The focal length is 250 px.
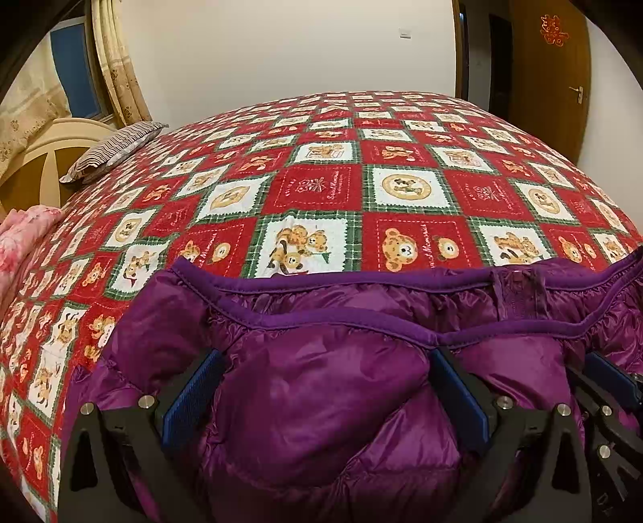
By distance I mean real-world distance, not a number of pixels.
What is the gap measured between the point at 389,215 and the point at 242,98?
191.6cm

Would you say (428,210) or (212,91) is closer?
(428,210)

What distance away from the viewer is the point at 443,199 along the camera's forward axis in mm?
210

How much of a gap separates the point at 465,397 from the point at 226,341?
0.098m

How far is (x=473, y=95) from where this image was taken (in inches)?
95.57

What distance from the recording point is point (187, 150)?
478mm

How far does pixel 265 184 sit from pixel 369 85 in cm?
183.2

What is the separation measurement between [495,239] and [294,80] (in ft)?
6.210

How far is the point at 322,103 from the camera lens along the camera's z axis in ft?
2.053

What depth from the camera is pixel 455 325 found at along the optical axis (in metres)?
0.103

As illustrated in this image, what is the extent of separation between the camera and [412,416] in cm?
7.8

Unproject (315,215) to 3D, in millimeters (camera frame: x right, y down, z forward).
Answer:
(-8, -53, 207)

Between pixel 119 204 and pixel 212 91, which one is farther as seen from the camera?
pixel 212 91

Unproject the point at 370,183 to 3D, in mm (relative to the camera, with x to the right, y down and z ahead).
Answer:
(47, -95, 234)

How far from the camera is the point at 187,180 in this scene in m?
0.335

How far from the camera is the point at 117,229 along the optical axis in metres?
0.273

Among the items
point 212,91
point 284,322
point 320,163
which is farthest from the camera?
point 212,91
